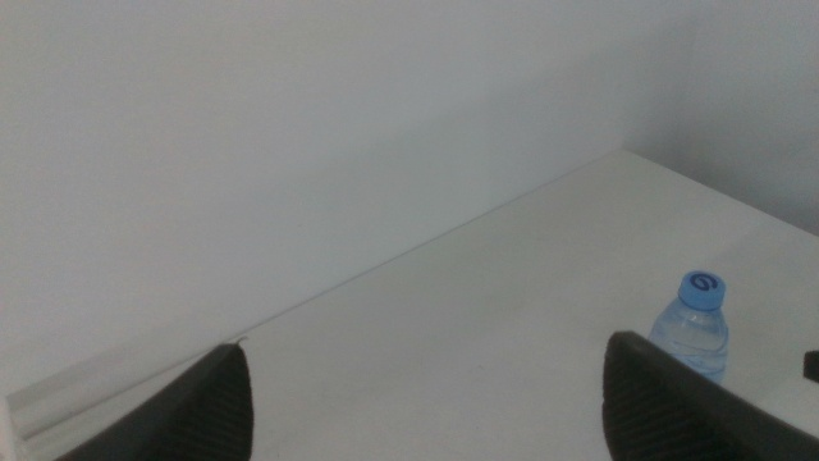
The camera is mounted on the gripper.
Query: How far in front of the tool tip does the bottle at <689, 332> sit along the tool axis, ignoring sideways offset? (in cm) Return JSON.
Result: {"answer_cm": 29.0}
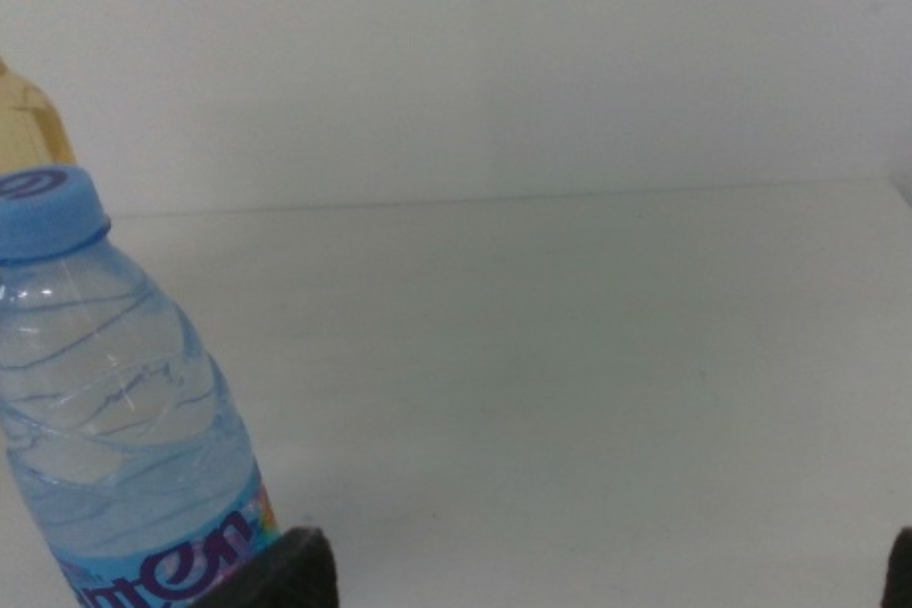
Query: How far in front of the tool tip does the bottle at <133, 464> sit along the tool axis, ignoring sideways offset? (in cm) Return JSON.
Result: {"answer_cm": 12.3}
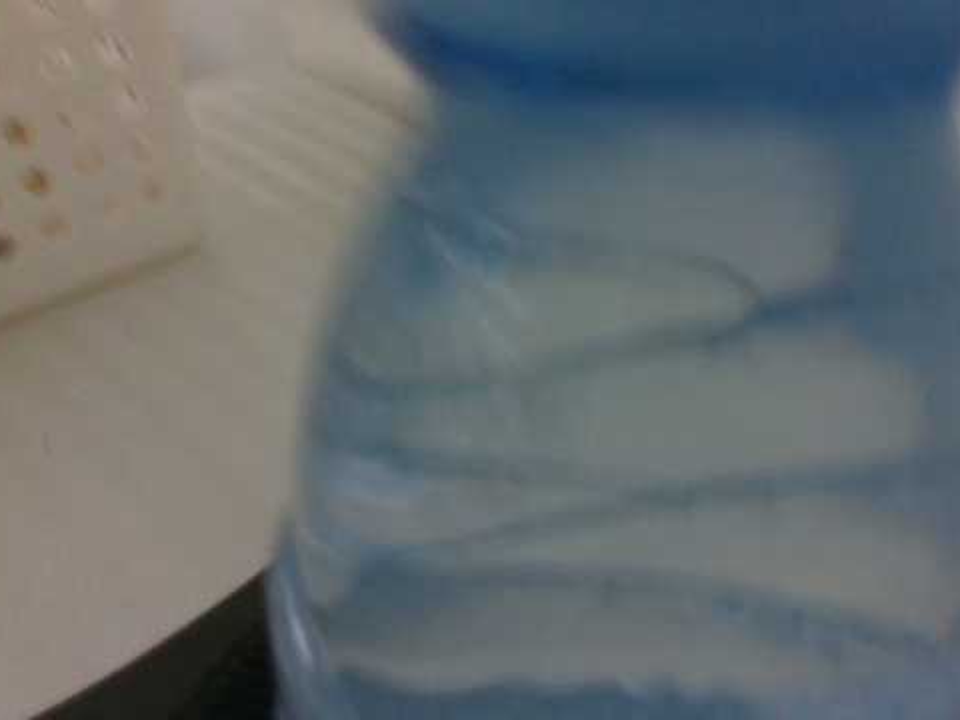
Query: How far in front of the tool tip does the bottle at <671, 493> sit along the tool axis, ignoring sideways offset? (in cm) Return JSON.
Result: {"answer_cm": 9.9}
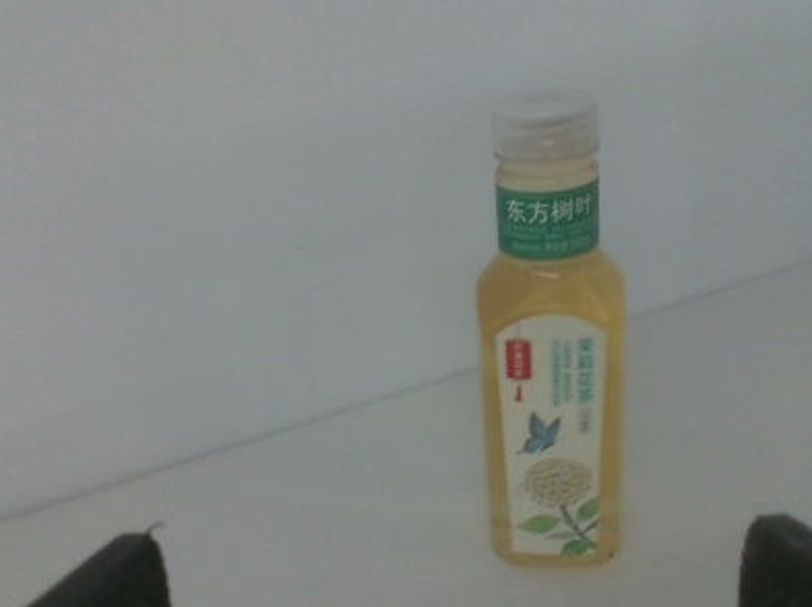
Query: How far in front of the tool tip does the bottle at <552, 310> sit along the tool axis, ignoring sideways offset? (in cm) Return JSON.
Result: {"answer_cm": 25.0}
